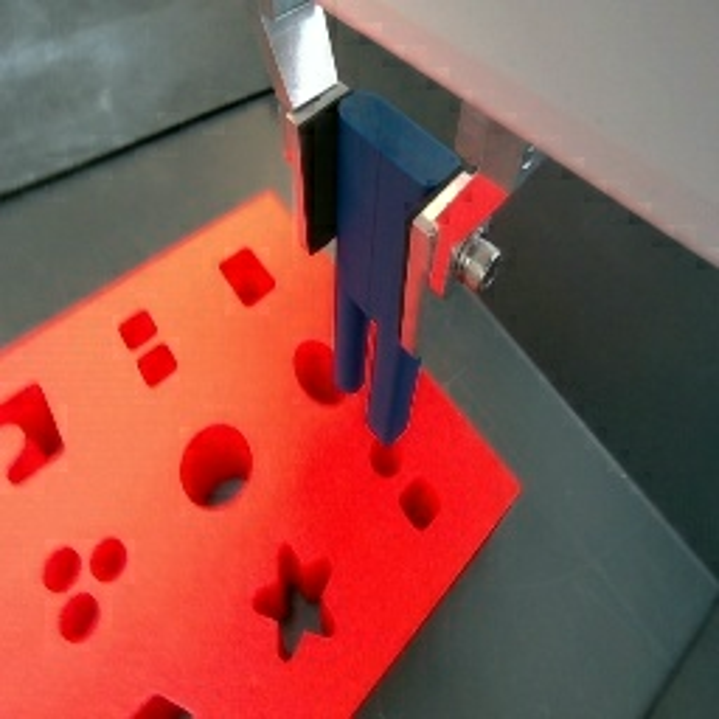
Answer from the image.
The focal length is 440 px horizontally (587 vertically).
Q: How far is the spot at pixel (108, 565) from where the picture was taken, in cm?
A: Around 20.5cm
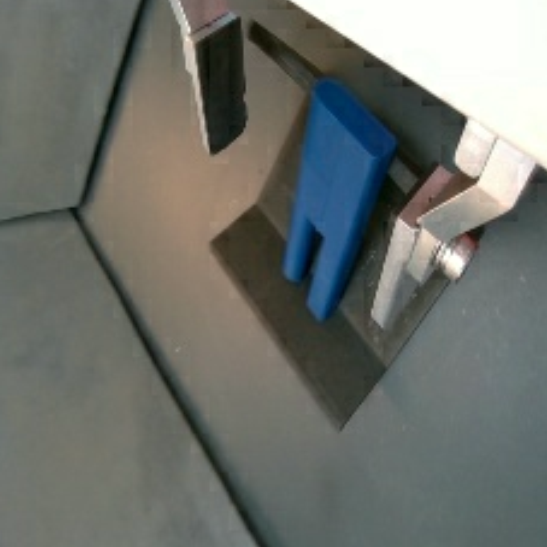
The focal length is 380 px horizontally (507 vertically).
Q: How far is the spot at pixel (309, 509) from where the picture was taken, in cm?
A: Around 26.2cm
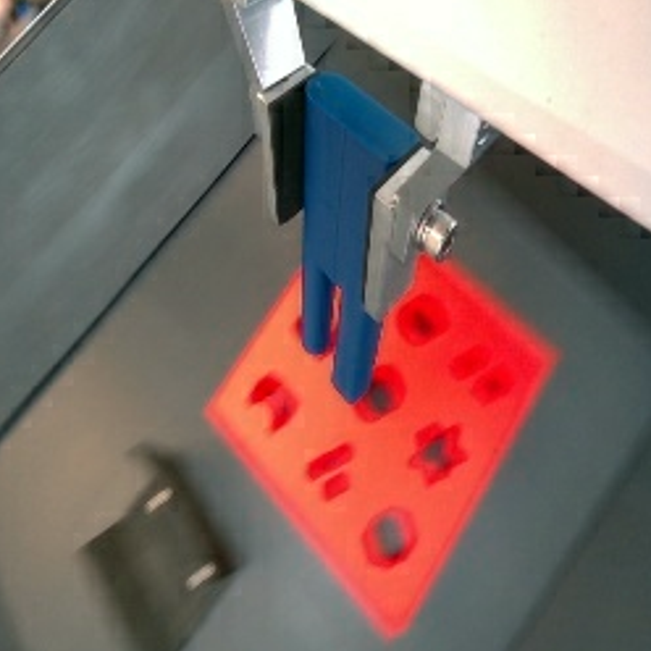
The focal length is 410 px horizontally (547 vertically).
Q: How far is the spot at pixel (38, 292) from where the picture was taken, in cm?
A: Around 46.4cm
